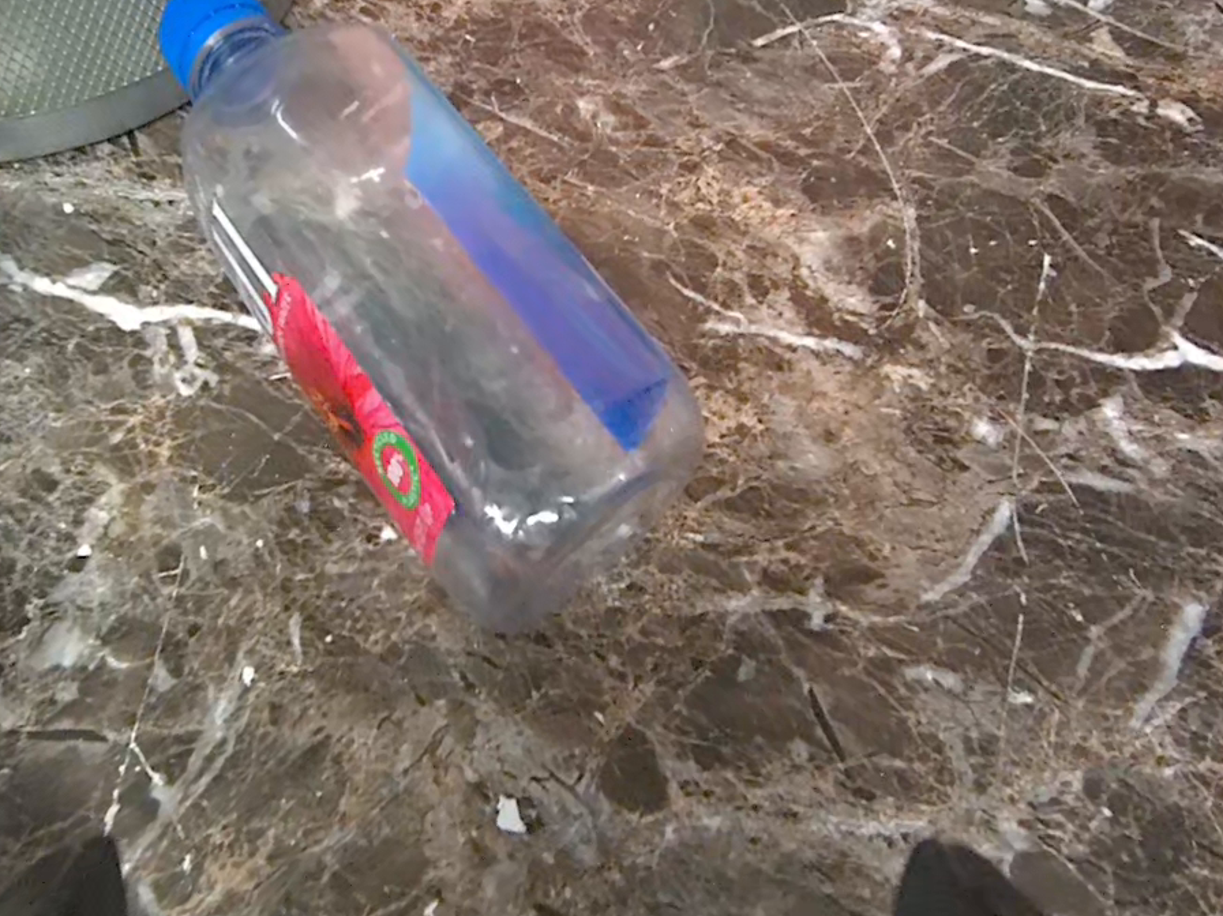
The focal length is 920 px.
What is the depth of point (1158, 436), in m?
0.27
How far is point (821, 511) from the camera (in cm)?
24.8
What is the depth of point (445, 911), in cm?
19.6
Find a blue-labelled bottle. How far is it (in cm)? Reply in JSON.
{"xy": [501, 398], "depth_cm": 18.3}
